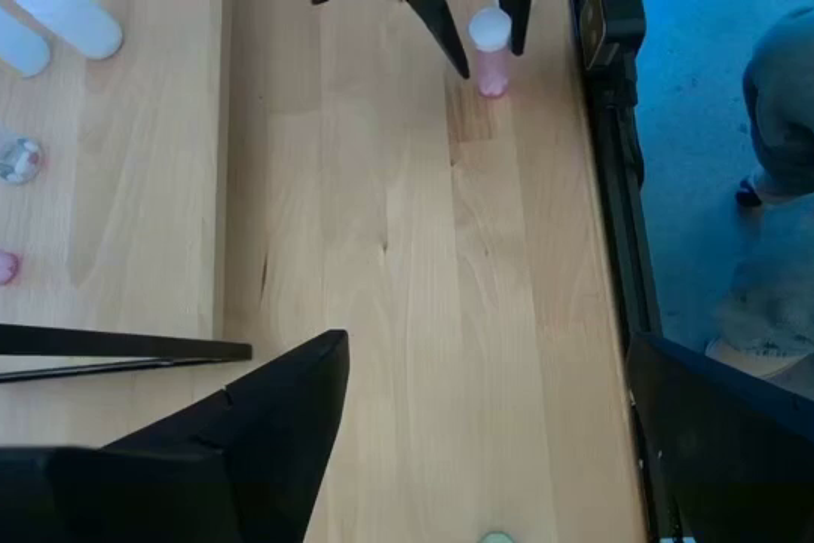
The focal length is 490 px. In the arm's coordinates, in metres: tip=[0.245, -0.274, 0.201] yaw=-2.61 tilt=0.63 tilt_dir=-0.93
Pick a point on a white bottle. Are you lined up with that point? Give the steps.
White bottle: pixel (98, 36)
Spot straight below the gripper: (487, 397)
Error right in the picture ~ -0.259 m
Error up in the picture ~ 0.240 m
Picture right, in the arm's axes = (cos(yaw), sin(yaw)) = (cos(-2.61), sin(-2.61)) = (-0.862, -0.507)
Picture up, in the arm's axes = (-sin(yaw), cos(yaw)) = (0.507, -0.862)
Move = error right * picture right + error up * picture up = -0.259 * (-0.862, -0.507) + 0.240 * (0.507, -0.862) = (0.345, -0.076) m
New position = tip + move = (0.245, -0.274) + (0.345, -0.076) = (0.590, -0.350) m
Length of the move = sqrt(0.345**2 + (-0.076)**2) = 0.353 m
Lined up (within 0.02 m)? 0.353 >= 0.02, so no
